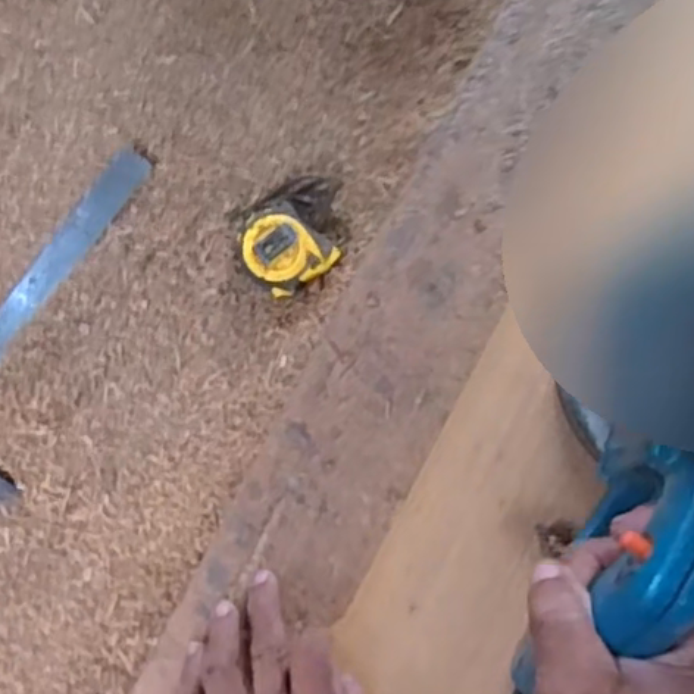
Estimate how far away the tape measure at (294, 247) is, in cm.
71.2
